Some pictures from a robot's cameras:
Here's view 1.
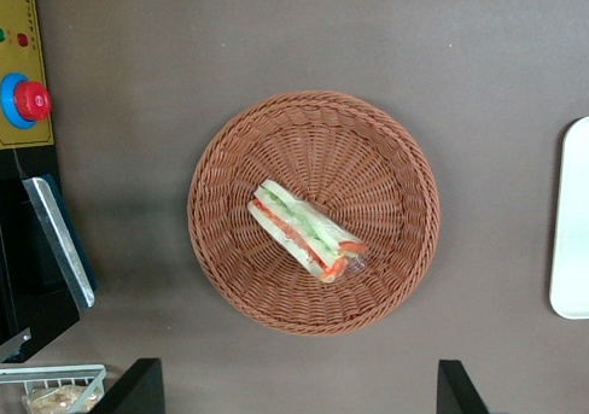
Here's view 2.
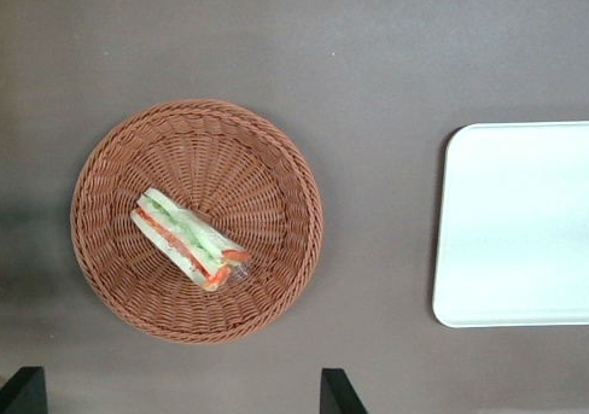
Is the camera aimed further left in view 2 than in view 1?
No.
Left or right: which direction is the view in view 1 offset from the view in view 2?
Left.
